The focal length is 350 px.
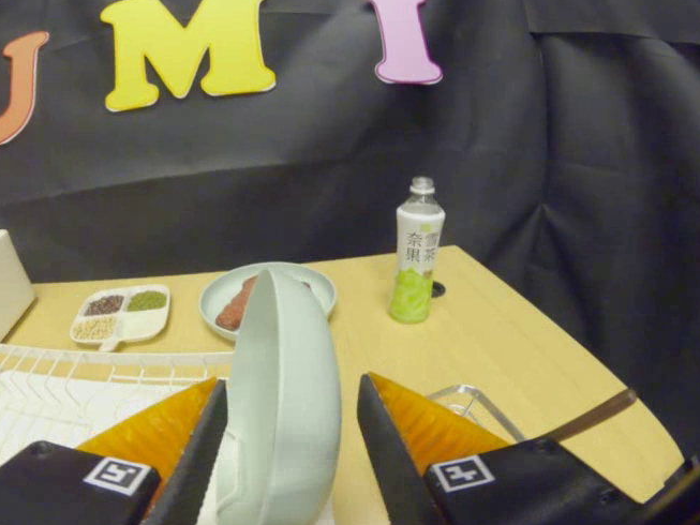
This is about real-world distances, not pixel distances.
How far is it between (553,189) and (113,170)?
1.086m

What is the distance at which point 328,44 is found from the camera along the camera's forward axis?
579 mm

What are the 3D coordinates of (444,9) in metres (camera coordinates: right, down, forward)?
(0.268, -0.683, 0.583)

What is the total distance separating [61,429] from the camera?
0.224 m

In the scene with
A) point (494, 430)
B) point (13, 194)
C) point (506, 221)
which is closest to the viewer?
point (494, 430)

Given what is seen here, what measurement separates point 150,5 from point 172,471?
2.738ft

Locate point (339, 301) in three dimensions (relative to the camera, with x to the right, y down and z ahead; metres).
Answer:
(-0.016, 0.071, 0.547)

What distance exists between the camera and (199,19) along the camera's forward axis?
47.7 cm

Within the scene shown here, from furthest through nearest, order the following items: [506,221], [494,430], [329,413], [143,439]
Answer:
[506,221], [494,430], [329,413], [143,439]

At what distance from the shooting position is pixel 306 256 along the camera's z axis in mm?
769

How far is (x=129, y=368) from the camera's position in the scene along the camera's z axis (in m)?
0.348

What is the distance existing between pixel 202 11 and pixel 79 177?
486mm

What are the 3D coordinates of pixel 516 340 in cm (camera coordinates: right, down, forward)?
(23.0, 12.2, 42.2)

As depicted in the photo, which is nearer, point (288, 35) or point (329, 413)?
point (329, 413)

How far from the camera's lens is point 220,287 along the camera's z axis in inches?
21.17

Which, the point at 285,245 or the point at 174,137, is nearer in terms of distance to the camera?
the point at 174,137

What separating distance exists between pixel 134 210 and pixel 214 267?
0.752ft

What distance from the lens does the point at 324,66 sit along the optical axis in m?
0.600

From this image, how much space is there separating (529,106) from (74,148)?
1098mm

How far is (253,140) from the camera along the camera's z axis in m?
0.632

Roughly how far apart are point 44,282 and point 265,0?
3.017 feet

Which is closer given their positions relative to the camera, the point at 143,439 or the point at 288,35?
the point at 143,439

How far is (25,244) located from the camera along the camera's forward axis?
21.24 inches
